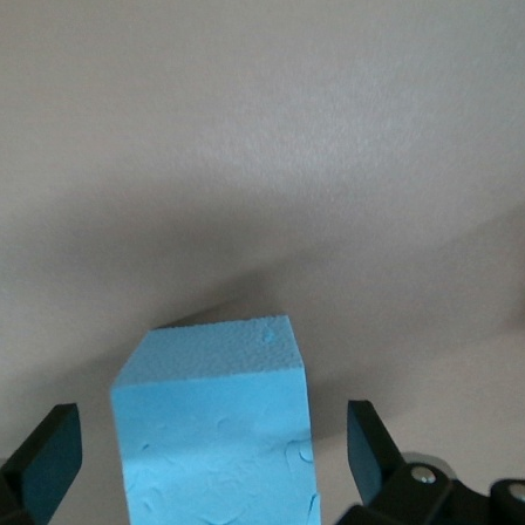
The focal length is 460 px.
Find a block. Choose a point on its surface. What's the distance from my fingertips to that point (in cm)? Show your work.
Where the fingertips would meet: at (214, 410), depth ~ 16.4 cm
Block: at (209, 399), depth ~ 13.8 cm
Forward = object depth - fingertip depth = 13.8 - 16.4 = -2.6 cm
Right of the fingertips ~ 0.0 cm
Down from the fingertips ~ -1.3 cm
Straight-line distance = sqrt(forward**2 + right**2 + down**2) = sqrt((-2.6)**2 + 0.0**2 + (-1.3)**2) = 2.9 cm
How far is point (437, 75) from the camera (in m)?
0.183
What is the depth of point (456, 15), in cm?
18.0
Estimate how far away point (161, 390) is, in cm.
13.8
